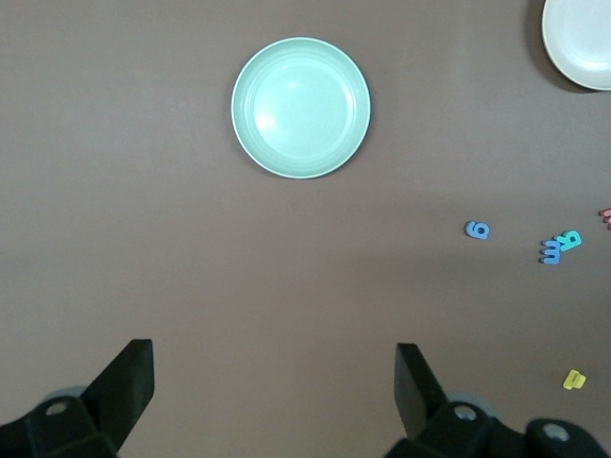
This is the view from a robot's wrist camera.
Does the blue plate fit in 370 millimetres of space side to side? yes
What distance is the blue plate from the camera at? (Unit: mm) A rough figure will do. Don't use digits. six hundred eleven millimetres
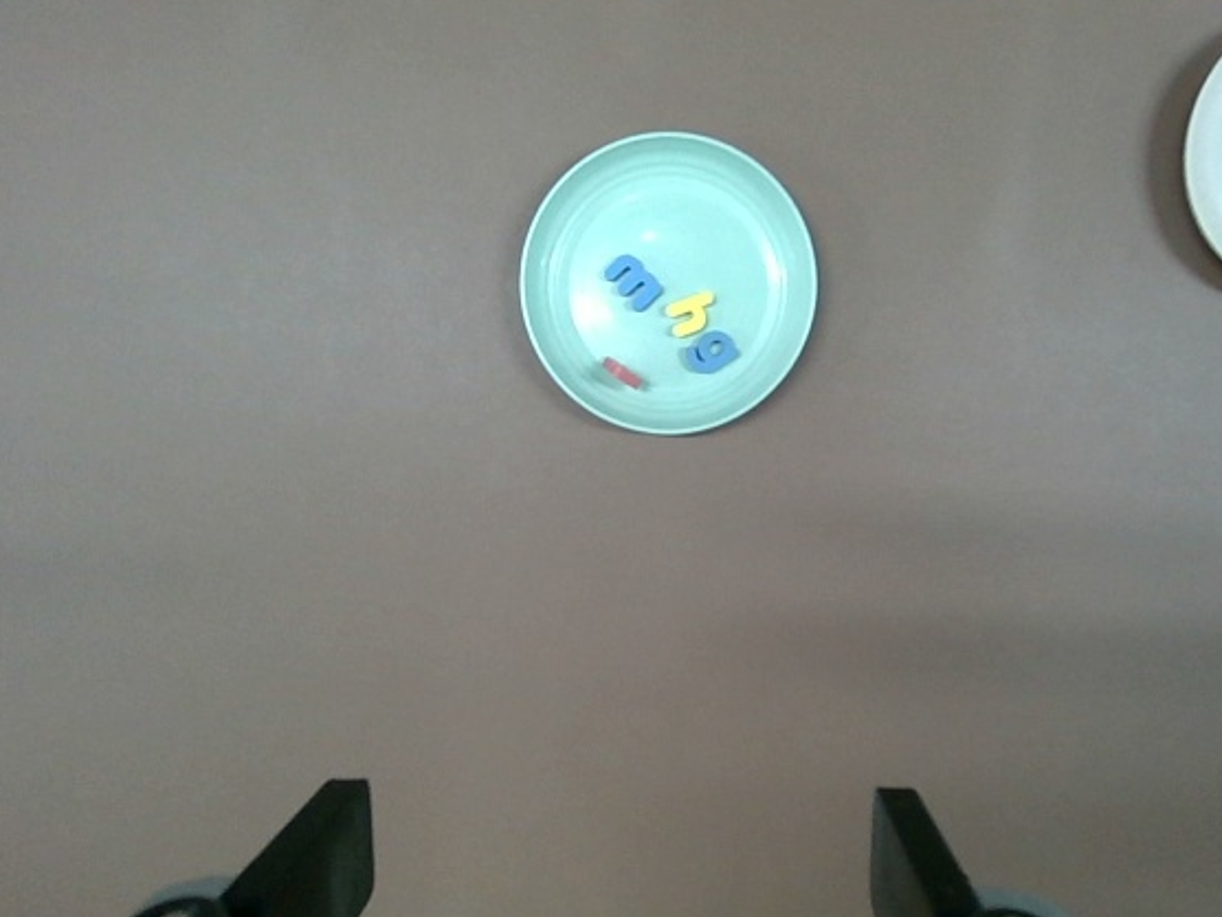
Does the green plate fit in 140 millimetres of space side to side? no
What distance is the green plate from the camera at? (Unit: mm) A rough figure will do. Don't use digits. five hundred eighty-seven millimetres
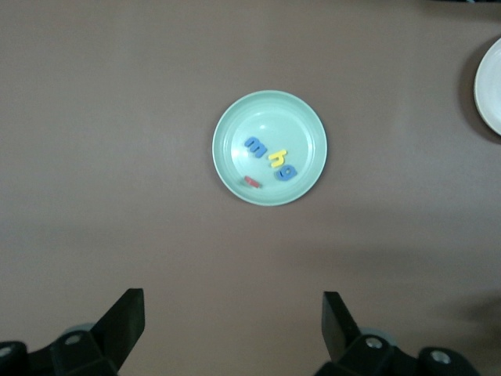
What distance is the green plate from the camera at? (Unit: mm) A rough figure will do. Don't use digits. five hundred forty-seven millimetres
